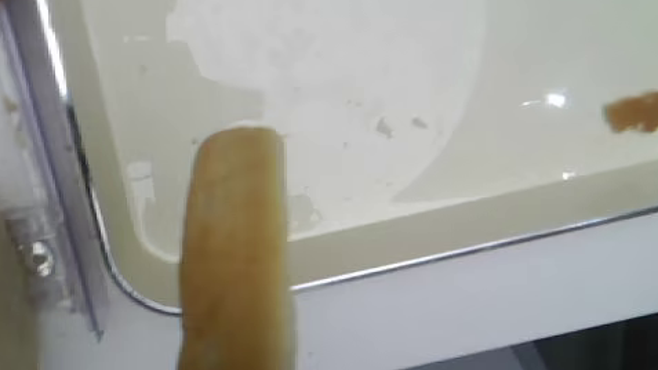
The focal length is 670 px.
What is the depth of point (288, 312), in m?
0.092
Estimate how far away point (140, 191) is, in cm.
24.6
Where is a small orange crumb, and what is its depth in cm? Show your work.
Location: (643, 113)
Edge pixels: (634, 97), (643, 132)
Apparent size = sqrt((643 - 634)**2 + (132 - 97)**2) = 36 px
Actual size ~ 1.4 cm
Distance = focal length * actual size / apparent size = 670 * 1.4 / 36 = 26.1 cm
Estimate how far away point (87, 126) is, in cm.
23.2
